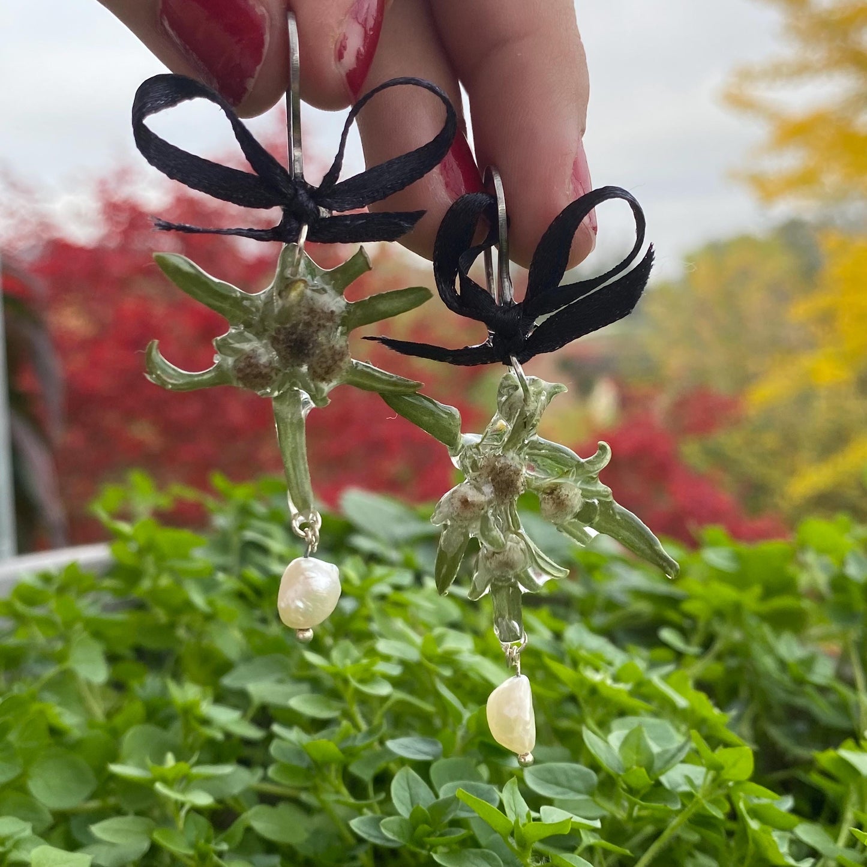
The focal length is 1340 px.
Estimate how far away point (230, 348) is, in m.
0.169
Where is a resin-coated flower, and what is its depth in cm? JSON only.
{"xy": [501, 492], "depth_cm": 17.1}
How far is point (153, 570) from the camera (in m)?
0.247
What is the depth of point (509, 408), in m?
0.173
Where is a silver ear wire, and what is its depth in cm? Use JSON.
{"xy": [295, 122], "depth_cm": 16.8}
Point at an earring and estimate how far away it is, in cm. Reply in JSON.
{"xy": [516, 428], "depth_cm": 17.1}
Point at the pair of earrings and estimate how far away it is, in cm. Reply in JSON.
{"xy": [320, 362], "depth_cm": 17.0}
